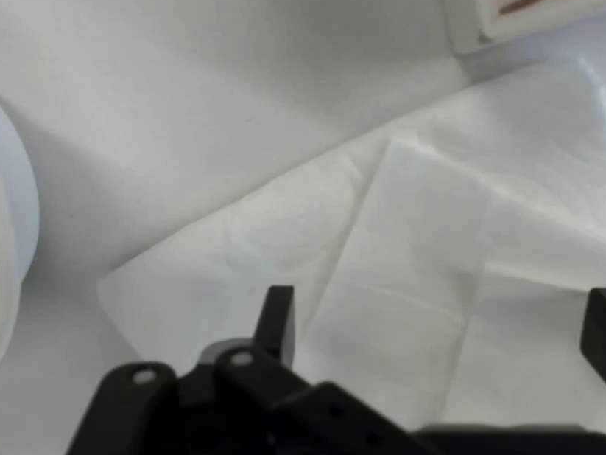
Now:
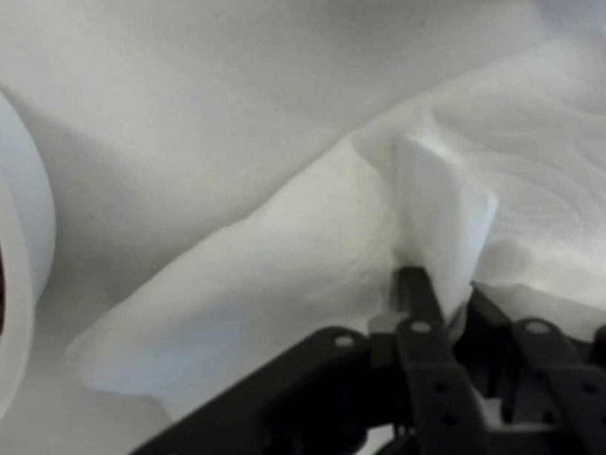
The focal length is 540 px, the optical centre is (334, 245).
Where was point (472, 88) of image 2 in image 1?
[405, 127]
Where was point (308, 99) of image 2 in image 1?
[268, 126]
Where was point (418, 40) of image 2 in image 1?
[363, 83]
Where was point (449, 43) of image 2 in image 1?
[389, 87]
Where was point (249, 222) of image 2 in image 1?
[212, 228]
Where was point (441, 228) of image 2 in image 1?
[375, 243]
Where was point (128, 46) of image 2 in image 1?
[114, 70]
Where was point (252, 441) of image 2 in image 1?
on the gripper
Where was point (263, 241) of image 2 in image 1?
[223, 245]
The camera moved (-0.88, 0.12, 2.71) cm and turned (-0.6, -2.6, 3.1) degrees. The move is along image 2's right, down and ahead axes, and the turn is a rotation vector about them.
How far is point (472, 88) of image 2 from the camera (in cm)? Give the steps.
In image 1: (405, 127)
Lens distortion: small
With the camera's turn undone = (405, 127) rotated by (0.6, 2.6, -3.1) degrees = (424, 116)
Shift in x = 424 - 472 = -48 px
Pixels from centre = 424 - 334 = 90 px
Depth = (focal length * move right - pixels from centre * move ahead) / shift = (540 * (-0.88) - 90 * 2.71) / (-48) = (-475.2 - 243.9) / (-48) = -719.1 / (-48) = 15.0 cm
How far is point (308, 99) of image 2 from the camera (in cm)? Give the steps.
In image 1: (268, 126)
Lens distortion: small
With the camera's turn undone = (268, 126) rotated by (0.6, 2.6, -3.1) degrees = (286, 124)
Shift in y = 124 - 99 = 25 px
Pixels from centre = 124 - 245 = -121 px
Depth = (focal length * move down - pixels from centre * move ahead) / shift = (540 * 0.12 - (-121) * 2.71) / 25 = (64.8 - (-327.91)) / 25 = 392.71 / 25 = 15.7 cm
